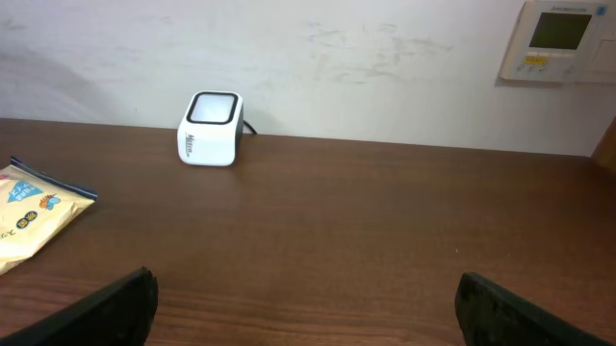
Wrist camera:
### Which way must the yellow packet move to reach the white scanner, left or right?
Right.

### Considering only the image's vertical axis, to reach the yellow packet, which way does the white scanner need to move?
Down.

### Can you tell me whether moving the gripper 10 centimetres forward would bring its fingertips beyond the yellow packet?
No.

### After the gripper moves 20 centimetres in its pointing direction, are the fingertips short of the point level with the white scanner?
Yes.

